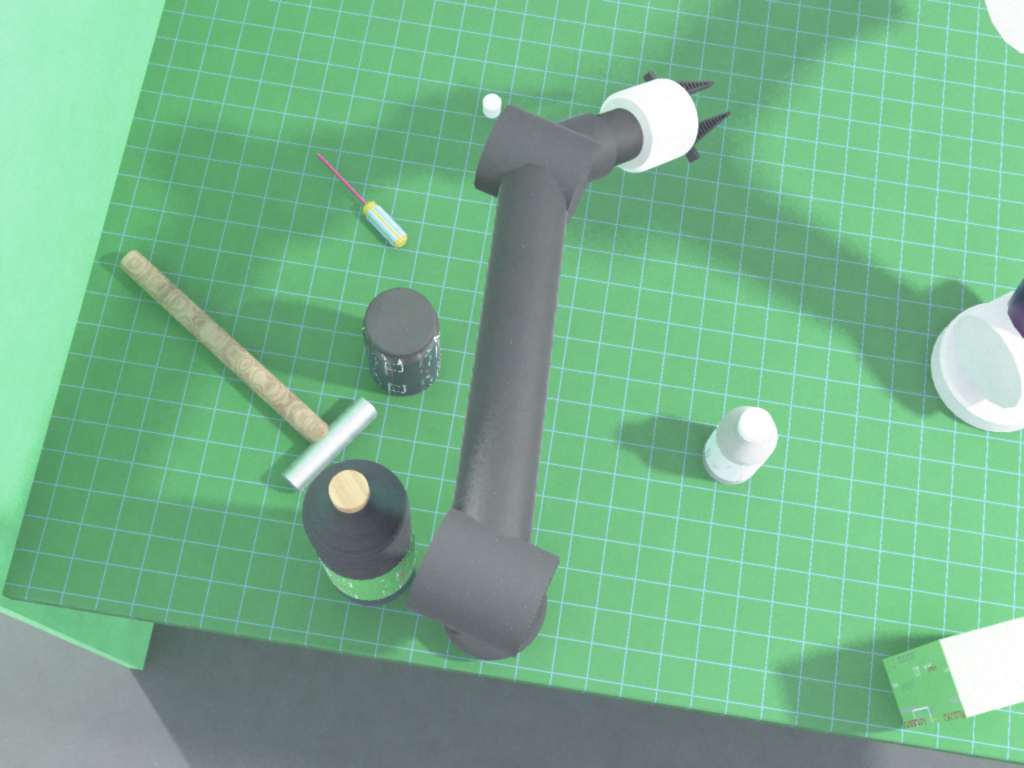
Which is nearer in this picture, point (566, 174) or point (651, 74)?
point (566, 174)

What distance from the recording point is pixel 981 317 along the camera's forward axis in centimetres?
127.0

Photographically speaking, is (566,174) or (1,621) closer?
(566,174)

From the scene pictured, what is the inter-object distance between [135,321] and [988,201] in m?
0.924

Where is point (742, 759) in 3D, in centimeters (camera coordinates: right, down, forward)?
(32.4, 52.7, 187.7)

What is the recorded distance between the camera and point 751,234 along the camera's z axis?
143.9 cm

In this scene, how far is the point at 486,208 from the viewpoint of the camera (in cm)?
143.6

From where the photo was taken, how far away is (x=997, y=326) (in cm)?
125.6

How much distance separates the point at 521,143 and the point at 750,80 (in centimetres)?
46.7

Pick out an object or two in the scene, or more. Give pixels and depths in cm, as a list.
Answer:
- box [960,675]: 114.4 cm

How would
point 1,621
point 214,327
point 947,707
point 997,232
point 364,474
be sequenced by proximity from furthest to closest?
1. point 1,621
2. point 997,232
3. point 214,327
4. point 947,707
5. point 364,474

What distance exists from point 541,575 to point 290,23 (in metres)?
0.826

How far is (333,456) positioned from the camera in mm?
1328

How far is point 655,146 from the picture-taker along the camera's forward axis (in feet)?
4.006

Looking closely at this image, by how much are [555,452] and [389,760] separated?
709mm

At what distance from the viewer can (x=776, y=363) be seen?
139.6cm

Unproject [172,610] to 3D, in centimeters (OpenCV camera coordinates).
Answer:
(-32.8, 21.9, 129.3)

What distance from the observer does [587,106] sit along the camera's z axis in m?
1.478
